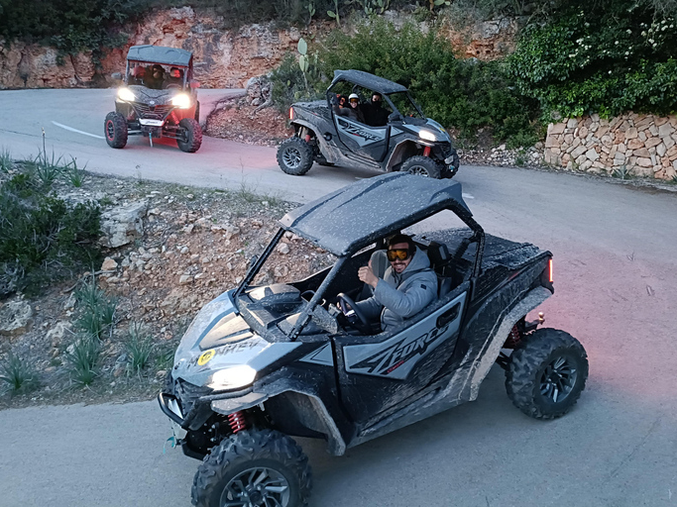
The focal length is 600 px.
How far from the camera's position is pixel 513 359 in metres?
4.65

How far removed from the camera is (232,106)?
17.1m

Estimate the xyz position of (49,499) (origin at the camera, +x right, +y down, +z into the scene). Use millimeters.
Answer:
(-1952, 1663, 4129)

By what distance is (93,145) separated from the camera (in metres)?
12.6

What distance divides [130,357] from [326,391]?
3021 millimetres

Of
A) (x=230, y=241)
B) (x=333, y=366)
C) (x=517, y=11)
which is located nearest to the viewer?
(x=333, y=366)

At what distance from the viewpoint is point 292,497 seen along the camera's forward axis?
3.71 metres

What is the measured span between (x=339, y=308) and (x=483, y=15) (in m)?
14.3

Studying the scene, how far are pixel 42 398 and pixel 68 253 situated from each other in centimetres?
246

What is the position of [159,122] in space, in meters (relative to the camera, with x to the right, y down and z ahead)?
(-3.56, -2.61, 12.09)

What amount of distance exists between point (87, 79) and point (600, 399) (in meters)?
24.4

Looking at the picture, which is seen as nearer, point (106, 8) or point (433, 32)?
point (433, 32)

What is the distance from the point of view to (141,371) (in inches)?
233

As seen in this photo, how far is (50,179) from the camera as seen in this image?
359 inches

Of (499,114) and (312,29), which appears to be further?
(312,29)

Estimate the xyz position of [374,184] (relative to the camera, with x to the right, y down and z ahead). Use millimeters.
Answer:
(281, -541, 4732)

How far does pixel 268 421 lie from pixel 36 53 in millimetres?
23665

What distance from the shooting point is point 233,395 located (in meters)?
3.67

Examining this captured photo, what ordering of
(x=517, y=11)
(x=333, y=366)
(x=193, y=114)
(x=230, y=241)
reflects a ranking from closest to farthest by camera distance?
(x=333, y=366) → (x=230, y=241) → (x=193, y=114) → (x=517, y=11)

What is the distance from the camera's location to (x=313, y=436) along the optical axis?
4069 millimetres

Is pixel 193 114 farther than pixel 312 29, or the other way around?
pixel 312 29

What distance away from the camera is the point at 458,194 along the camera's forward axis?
4.39 m

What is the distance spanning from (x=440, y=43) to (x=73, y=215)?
1058 cm
